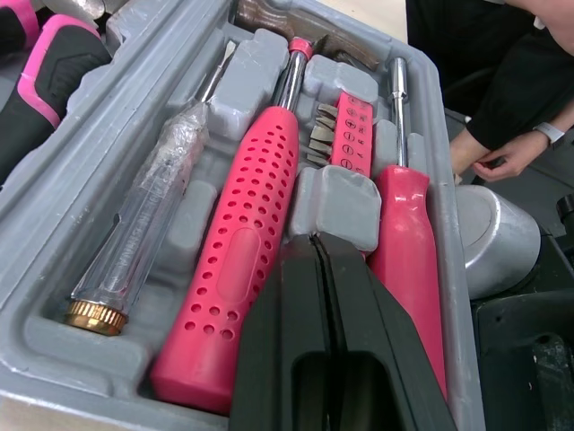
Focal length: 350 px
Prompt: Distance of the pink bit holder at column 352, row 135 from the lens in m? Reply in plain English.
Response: Close to 0.139 meters.

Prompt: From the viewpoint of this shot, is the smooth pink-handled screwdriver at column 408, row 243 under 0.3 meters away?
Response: Yes

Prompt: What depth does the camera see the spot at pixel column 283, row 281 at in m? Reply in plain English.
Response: It's about 0.073 meters away.

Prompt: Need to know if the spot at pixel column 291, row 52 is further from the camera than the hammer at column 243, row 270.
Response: Yes

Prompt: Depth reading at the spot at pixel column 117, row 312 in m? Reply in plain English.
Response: Depth: 0.082 meters.

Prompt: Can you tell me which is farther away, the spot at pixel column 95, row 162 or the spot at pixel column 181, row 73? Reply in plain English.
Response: The spot at pixel column 181, row 73 is further.

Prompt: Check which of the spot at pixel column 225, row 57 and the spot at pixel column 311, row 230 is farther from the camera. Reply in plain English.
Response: The spot at pixel column 225, row 57 is more distant.

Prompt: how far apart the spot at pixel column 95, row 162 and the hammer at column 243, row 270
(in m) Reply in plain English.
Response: Around 0.049 meters.

